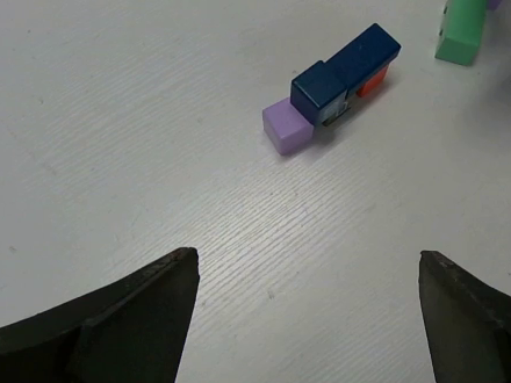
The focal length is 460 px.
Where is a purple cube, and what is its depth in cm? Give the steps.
Pixel: (287, 125)
Opposite edges: (276, 104), (299, 148)
Span in the image = √((299 − 276)² + (148 − 104)²) = 50 px
Actual span ≈ 3.9 cm
Depth = focal length × actual span / span in the image = 460 × 3.9 / 50 = 35.9 cm
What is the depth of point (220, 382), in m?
0.32
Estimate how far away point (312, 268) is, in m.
0.34
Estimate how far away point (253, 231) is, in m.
0.35
